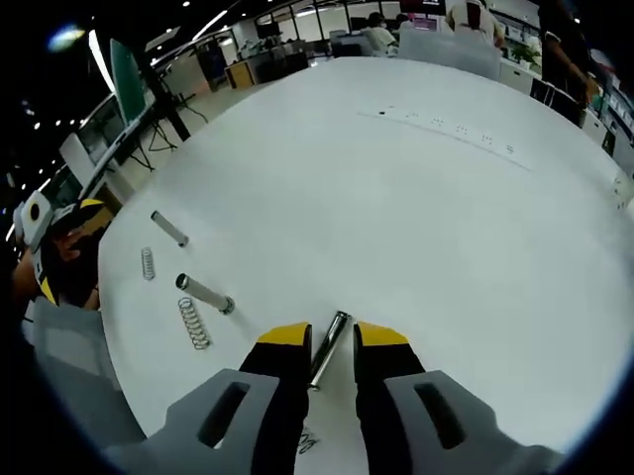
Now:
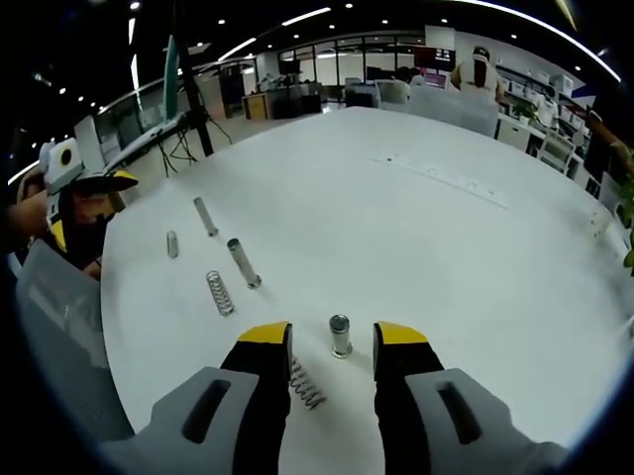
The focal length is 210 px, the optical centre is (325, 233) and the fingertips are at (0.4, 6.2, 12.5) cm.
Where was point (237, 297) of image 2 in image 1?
[211, 325]
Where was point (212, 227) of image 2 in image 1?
[181, 236]
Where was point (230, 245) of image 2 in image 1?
[181, 283]
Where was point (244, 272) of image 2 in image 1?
[210, 303]
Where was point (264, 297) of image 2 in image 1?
[237, 322]
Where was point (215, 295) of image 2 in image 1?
[189, 324]
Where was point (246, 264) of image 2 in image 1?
[209, 296]
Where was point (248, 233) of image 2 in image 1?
[218, 237]
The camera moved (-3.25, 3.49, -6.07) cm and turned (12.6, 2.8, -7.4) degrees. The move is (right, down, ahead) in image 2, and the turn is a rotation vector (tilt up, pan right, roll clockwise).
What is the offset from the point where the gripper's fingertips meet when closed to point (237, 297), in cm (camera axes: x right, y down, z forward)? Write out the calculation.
Same point in image 1: (211, 325)
Lens distortion: too large to triangulate
Estimated depth ≈ 19.1 cm
Right of the camera ≈ -8.9 cm
Down from the camera ≈ 6.5 cm
Offset = (right, down, depth) − fingertips = (-8.9, 6.5, 19.1) − (0.4, 6.2, 12.5) = (-9.3, 0.3, 6.6) cm
Between the fingers? no
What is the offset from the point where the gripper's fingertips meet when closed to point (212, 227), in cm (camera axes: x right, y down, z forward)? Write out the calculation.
Same point in image 1: (181, 236)
Lens distortion: too large to triangulate
Estimated depth ≈ 25.8 cm
Right of the camera ≈ -15.5 cm
Down from the camera ≈ -0.8 cm
Offset = (right, down, depth) − fingertips = (-15.5, -0.8, 25.8) − (0.4, 6.2, 12.5) = (-15.9, -7.0, 13.3) cm
Between the fingers? no
